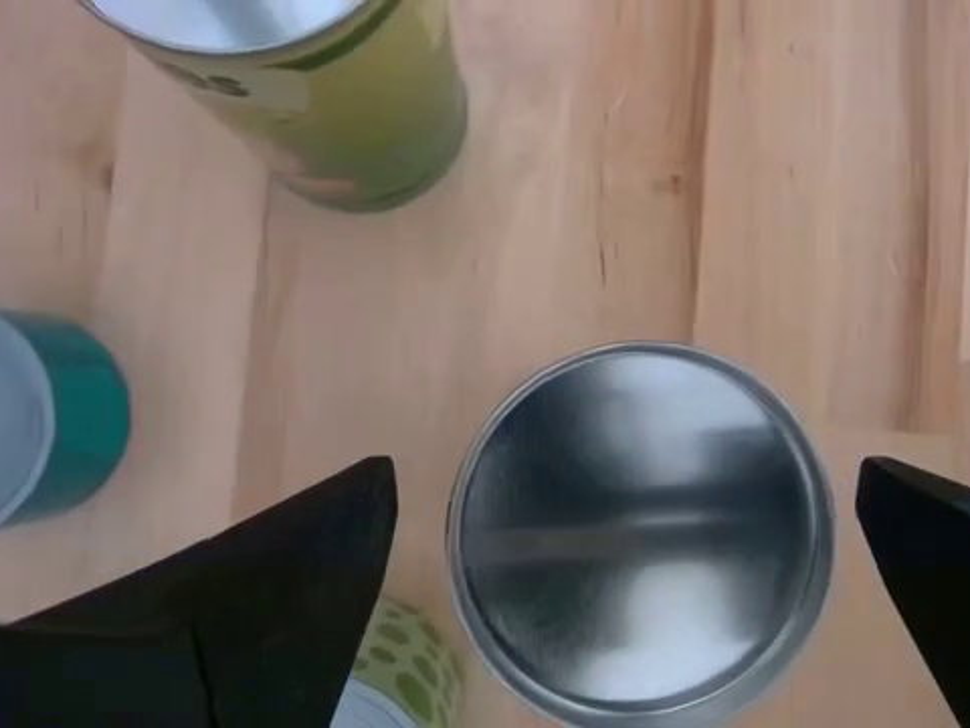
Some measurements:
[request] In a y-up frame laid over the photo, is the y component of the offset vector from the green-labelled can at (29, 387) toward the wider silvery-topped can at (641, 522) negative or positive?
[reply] negative
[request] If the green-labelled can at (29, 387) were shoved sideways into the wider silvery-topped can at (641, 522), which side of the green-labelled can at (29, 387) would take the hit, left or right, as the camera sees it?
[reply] right
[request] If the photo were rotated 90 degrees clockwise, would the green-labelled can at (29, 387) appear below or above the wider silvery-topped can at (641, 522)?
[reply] above
